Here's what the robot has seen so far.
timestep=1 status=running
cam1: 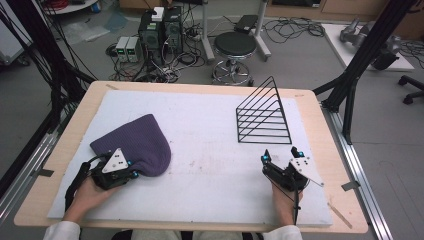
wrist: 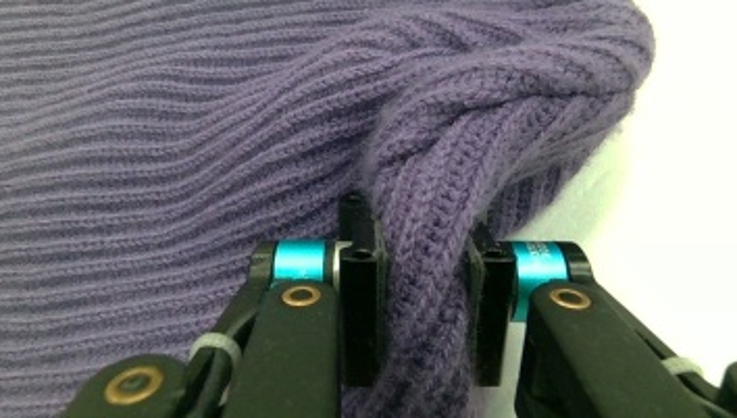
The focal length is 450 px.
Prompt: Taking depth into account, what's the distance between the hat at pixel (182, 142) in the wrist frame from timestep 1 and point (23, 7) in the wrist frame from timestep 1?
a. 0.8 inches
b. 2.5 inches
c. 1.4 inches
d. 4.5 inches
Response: d

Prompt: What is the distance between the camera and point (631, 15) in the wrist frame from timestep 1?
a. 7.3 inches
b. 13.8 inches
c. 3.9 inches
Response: c

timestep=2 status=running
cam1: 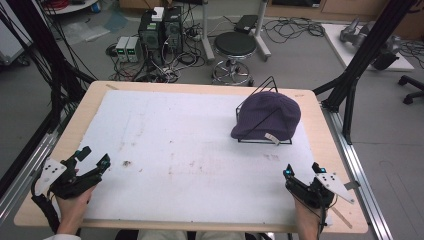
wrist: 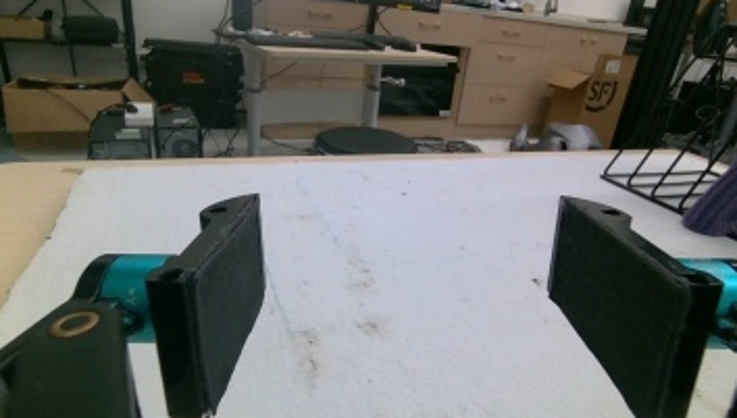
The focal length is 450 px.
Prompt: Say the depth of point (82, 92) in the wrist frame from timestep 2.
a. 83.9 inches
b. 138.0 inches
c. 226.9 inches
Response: a

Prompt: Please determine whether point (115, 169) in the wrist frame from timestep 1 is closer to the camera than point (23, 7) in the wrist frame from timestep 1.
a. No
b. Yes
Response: b

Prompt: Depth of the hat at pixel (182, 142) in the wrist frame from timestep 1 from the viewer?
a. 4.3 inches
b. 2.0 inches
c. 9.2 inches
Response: a

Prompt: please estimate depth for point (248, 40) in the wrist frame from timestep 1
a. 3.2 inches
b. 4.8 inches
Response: b

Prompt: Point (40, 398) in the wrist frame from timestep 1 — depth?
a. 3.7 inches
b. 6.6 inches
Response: a

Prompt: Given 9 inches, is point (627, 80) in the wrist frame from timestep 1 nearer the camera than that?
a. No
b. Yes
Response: b

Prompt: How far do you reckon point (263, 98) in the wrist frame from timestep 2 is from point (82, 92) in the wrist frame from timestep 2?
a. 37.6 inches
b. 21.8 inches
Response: a

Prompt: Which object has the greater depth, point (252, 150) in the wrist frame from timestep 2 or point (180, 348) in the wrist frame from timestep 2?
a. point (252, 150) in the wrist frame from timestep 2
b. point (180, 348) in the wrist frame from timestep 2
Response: a

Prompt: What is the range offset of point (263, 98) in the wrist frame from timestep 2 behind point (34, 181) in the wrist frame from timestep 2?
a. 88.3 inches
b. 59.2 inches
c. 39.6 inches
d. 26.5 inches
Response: b

